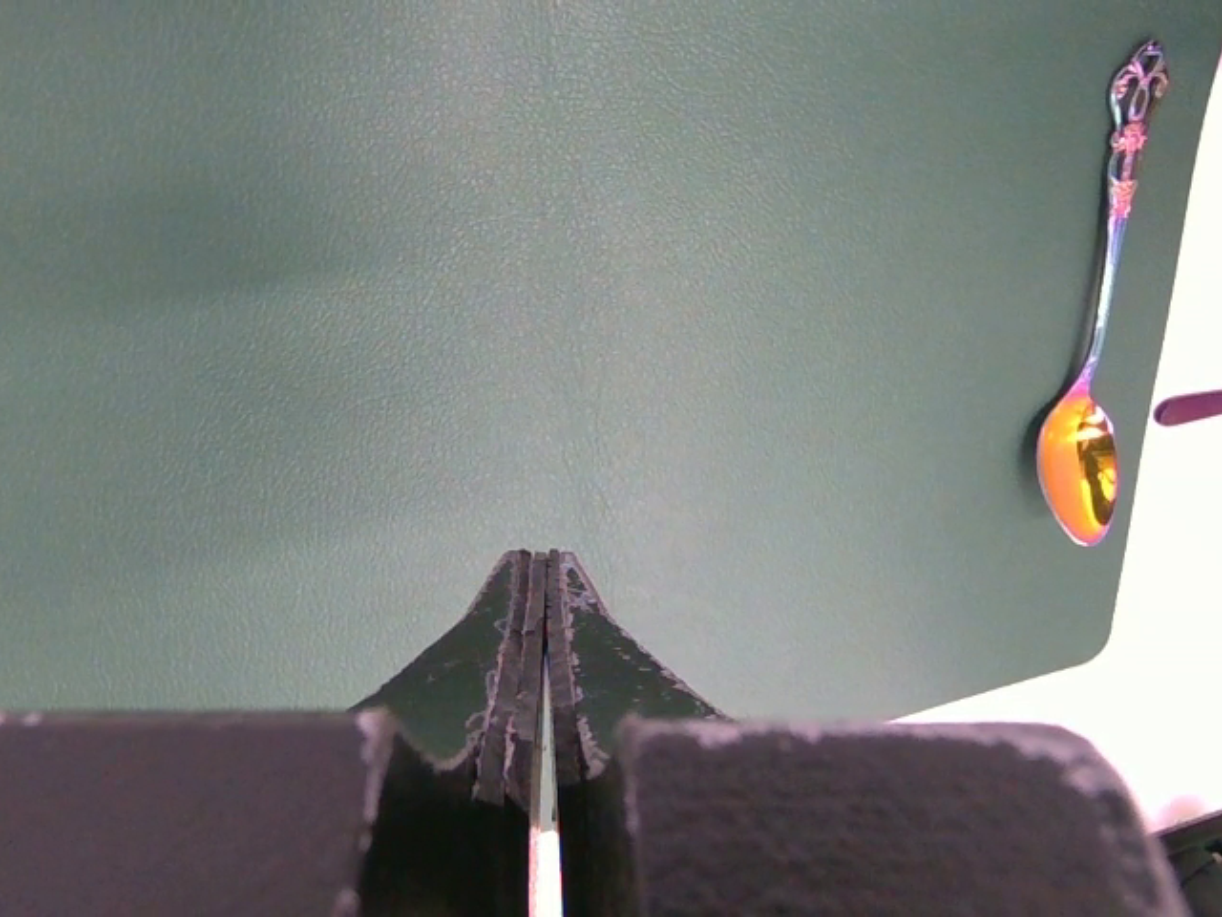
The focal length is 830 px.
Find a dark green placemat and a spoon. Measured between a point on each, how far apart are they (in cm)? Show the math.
Dark green placemat: at (277, 304), depth ≈ 22.1 cm
Spoon: at (1075, 434), depth ≈ 29.1 cm
Difference in the image plane ≈ 26.0 cm
Depth difference = 29.1 − 22.1 = 7.0 cm
Total distance = √(difference in the image plane² + depth difference²) = √(26.0² + 7.0²) = 26.9 cm
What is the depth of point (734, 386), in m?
0.262
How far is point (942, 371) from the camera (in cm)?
27.9
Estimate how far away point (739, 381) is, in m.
0.262
